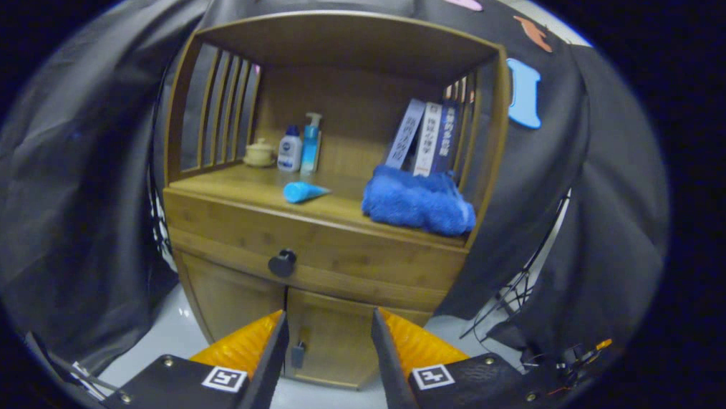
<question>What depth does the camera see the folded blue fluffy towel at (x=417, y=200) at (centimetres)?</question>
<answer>That's 32.8cm.</answer>
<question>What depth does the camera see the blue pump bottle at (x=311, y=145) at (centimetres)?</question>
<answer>That's 58.2cm.</answer>
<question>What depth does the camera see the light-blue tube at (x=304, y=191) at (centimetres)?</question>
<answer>That's 36.5cm.</answer>
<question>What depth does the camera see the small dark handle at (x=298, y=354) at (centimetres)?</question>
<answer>That's 43.9cm.</answer>
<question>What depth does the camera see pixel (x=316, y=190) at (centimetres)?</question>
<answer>That's 41.5cm.</answer>
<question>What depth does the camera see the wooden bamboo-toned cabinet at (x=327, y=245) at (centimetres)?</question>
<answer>That's 33.5cm.</answer>
